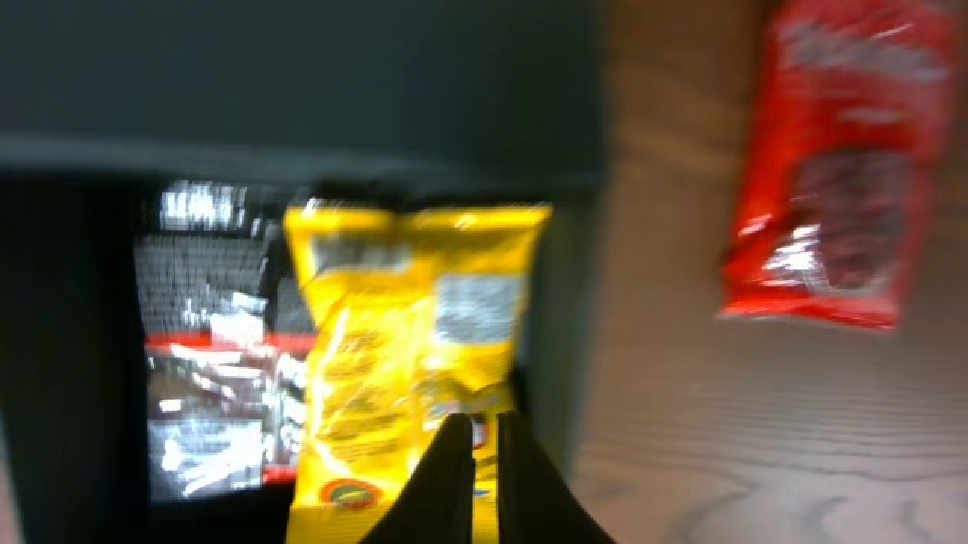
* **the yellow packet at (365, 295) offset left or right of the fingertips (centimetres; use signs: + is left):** 5
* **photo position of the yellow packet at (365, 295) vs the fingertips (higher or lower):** higher
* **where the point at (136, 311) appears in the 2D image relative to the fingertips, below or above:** above
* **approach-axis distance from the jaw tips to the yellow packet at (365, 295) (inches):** 4
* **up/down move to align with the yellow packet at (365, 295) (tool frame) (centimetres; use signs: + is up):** -2
